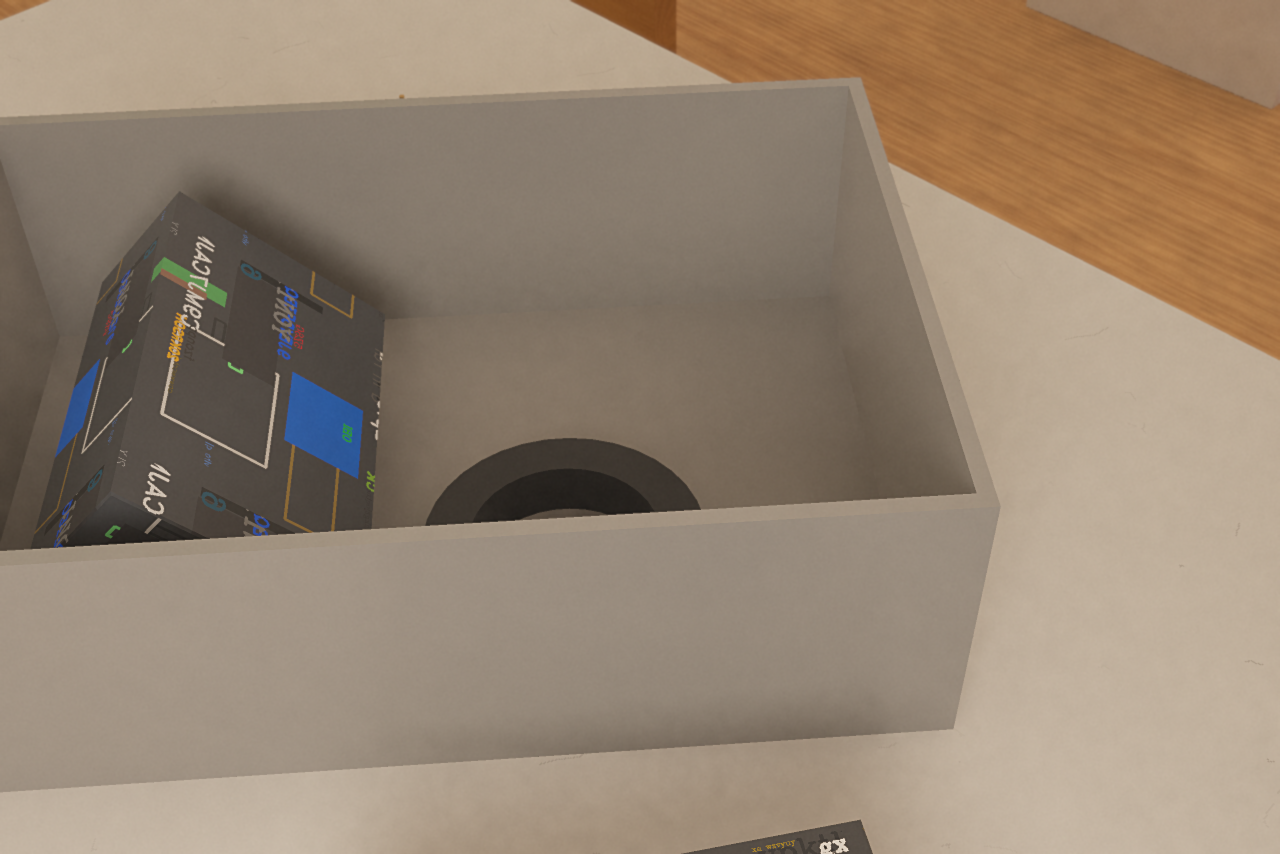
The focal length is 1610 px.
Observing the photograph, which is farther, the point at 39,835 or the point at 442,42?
the point at 442,42

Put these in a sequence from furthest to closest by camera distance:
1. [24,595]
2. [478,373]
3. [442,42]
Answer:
[442,42], [478,373], [24,595]

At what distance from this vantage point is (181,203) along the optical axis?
25.52 inches

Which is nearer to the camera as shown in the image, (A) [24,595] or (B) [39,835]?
(A) [24,595]

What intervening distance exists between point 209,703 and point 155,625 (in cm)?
4.4

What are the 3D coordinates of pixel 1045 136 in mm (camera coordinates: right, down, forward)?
(592, -424, 2354)

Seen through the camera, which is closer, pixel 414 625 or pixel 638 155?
pixel 414 625

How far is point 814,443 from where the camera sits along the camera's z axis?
2.318ft

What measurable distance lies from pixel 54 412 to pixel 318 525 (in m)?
0.202

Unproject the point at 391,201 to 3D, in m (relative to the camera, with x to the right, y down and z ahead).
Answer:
(-0.112, -0.101, 0.724)

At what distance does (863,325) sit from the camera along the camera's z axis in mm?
697

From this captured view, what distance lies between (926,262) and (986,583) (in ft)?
0.692

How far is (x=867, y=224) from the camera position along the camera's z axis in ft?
2.218

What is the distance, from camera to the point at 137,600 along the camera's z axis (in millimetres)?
517

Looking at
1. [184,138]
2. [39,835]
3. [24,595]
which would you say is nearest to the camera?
[24,595]

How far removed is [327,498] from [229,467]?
4.2 centimetres

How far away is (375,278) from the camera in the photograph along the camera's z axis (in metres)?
0.753

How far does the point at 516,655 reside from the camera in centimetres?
55.1

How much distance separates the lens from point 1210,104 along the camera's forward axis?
241.3cm

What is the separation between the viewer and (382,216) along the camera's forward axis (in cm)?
72.9

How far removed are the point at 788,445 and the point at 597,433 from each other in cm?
8.4

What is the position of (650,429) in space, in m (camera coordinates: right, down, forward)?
(0.005, 0.001, 0.714)

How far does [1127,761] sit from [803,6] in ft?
7.223
